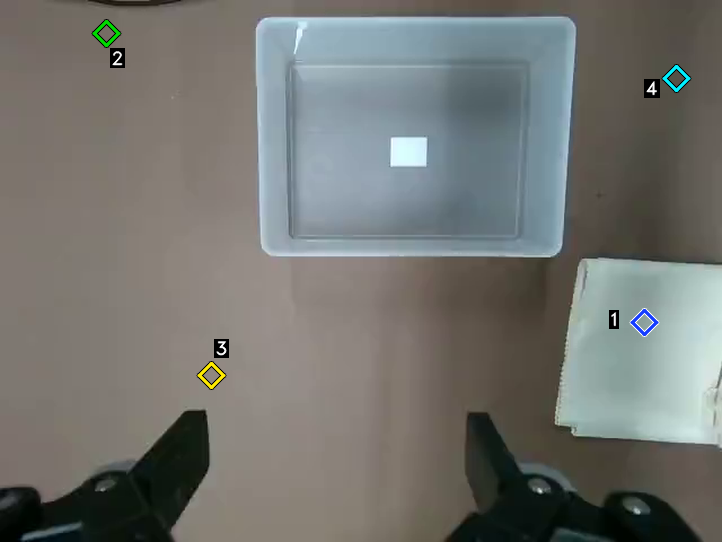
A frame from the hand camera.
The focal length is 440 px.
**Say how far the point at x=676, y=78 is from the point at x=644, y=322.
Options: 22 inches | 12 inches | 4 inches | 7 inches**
12 inches

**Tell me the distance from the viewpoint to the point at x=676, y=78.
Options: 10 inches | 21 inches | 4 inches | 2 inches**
21 inches

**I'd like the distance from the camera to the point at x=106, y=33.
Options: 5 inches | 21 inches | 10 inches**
21 inches

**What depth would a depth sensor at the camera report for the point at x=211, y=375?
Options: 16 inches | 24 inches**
24 inches

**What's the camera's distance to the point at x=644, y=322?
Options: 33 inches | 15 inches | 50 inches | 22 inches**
22 inches

